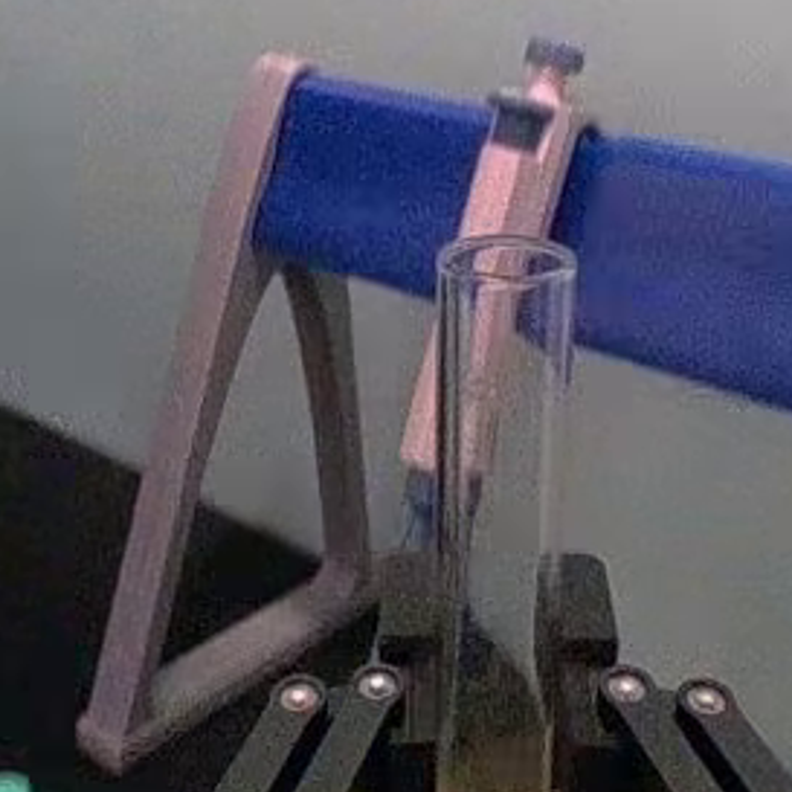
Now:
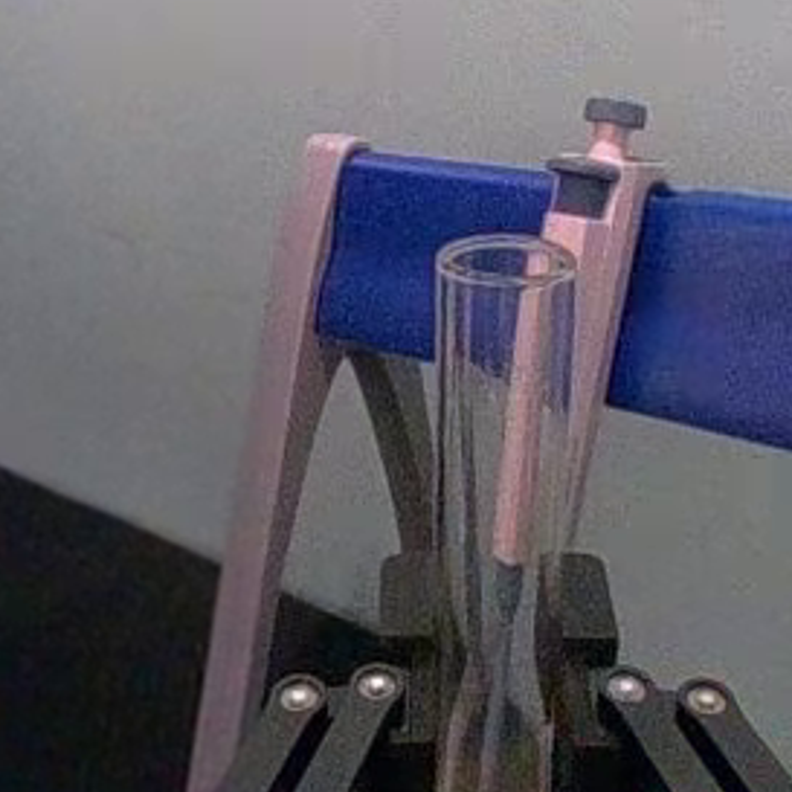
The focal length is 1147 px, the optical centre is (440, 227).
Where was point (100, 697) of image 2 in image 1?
[15, 587]
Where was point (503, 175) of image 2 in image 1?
[446, 108]
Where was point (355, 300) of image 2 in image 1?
[293, 219]
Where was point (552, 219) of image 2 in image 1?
[488, 152]
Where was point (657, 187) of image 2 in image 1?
[588, 130]
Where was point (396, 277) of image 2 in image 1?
[335, 200]
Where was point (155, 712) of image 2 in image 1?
[69, 603]
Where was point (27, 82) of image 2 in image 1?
out of view
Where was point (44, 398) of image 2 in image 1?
out of view
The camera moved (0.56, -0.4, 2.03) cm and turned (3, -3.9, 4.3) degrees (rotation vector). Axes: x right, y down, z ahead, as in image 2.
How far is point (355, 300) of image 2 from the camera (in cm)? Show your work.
In image 1: (293, 219)
Lens distortion: small
Without the rotation = (293, 219) rotated by (-3, 3.9, -4.3) degrees = (374, 287)
Parallax in x = 374 - 355 = 19 px
Pixels from centre = 374 - 440 = -66 px
Depth = (focal length · move right - pixels from centre · move ahead) / parallax = (1147 · 0.56 - (-66) · 2.03) / 19 = (642.32 - (-133.98)) / 19 = 776.3 / 19 = 40.9 cm
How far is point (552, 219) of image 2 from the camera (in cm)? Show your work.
In image 1: (488, 152)
Lens distortion: small
Without the rotation = (488, 152) rotated by (-3, 3.9, -4.3) degrees = (563, 206)
Parallax in y = 206 - 219 = -13 px
Pixels from centre = 206 - 227 = -21 px
Depth = (focal length · move down - pixels from centre · move ahead) / parallax = (1147 · (-0.4) - (-21) · 2.03) / (-13) = (-458.8 - (-42.63)) / (-13) = -416.17 / (-13) = 32.0 cm
